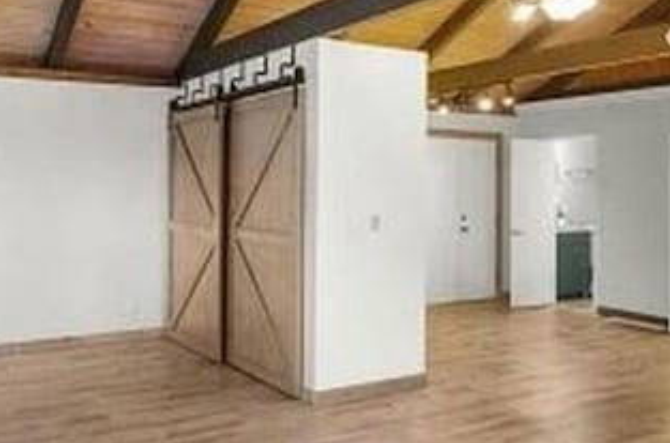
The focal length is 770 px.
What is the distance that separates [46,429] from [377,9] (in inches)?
129

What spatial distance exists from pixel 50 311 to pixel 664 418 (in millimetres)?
5114

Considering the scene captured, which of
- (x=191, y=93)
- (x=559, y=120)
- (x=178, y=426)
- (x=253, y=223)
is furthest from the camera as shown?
(x=559, y=120)

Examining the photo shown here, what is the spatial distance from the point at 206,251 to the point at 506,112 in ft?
17.0

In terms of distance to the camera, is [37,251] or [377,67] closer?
[377,67]

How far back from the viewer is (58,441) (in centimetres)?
444

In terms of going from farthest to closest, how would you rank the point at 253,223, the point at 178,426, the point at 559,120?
the point at 559,120 → the point at 253,223 → the point at 178,426

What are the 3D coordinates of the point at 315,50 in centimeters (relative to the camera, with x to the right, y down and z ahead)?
(-14, -118, 524)

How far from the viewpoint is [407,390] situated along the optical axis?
18.6 ft

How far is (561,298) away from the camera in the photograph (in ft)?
34.2

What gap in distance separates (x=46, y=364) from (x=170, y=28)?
304 centimetres

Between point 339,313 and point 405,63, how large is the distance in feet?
6.18

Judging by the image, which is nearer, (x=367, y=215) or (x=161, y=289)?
(x=367, y=215)

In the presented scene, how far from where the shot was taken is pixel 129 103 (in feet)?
24.0

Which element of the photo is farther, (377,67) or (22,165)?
(22,165)

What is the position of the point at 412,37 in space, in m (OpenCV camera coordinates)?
(0.77, -1.85, 7.68)

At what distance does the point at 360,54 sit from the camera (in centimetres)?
542

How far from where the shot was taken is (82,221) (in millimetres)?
7137

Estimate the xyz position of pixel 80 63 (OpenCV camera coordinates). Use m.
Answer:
(-2.36, -1.47, 6.94)

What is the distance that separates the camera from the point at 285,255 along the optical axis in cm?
558

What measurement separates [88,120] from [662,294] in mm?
6192

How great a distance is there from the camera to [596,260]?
9.26 metres

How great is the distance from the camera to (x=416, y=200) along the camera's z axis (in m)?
5.75
